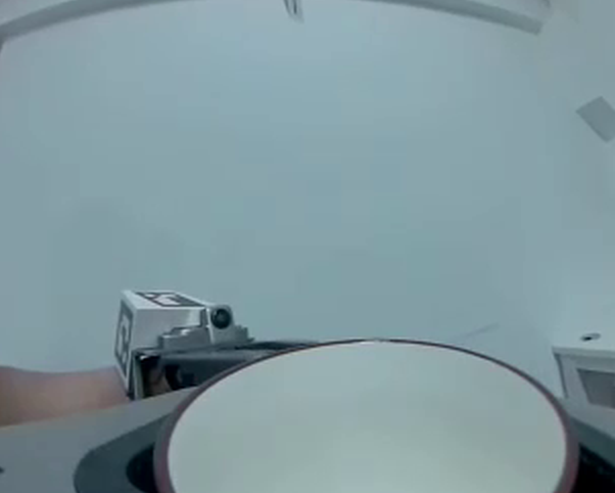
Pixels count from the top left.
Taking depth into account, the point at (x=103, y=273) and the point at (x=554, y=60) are 178 cm apart.
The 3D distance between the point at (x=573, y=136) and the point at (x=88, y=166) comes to 163 cm.
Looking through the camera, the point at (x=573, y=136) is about 91 cm away.
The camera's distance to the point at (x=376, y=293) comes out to 71 cm.
